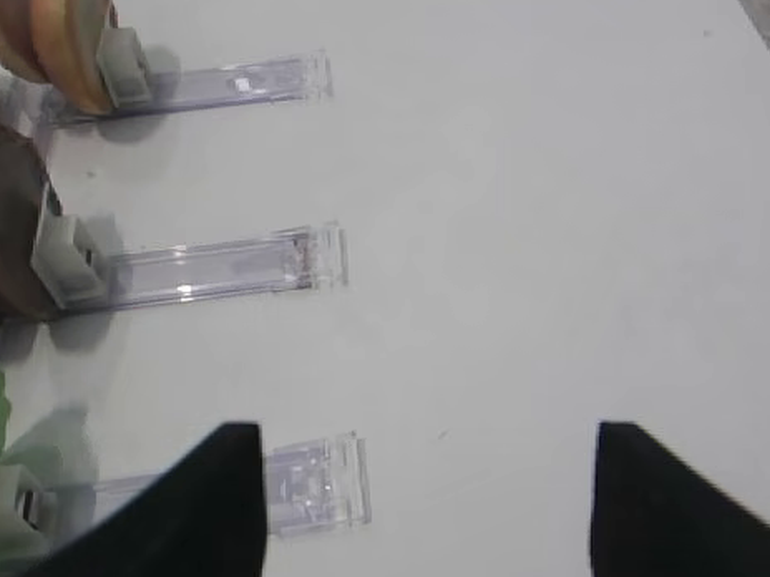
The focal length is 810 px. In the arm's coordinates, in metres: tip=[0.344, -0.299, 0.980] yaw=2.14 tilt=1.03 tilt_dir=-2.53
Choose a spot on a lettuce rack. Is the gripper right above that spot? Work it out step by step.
Lettuce rack: pixel (309, 481)
Where the gripper would land: below the image
Gap right in the image ≈ -0.061 m
Gap up in the image ≈ 0.094 m
Image right, in the arm's axes = (cos(yaw), sin(yaw)) = (cos(2.14), sin(2.14)) = (-0.539, 0.842)
Image up, in the arm's axes = (-sin(yaw), cos(yaw)) = (-0.842, -0.539)
Move = gap right × image right + gap up × image up = -0.061 × (-0.539, 0.842) + 0.094 × (-0.842, -0.539) = (-0.046, -0.102) m
New position = tip + move = (0.344, -0.299) + (-0.046, -0.102) = (0.298, -0.401) m
Distance to move = √((-0.046)² + (-0.102)²) = 0.112 m
Lined up (within 0.02 m)? 0.112 ≥ 0.02, so no
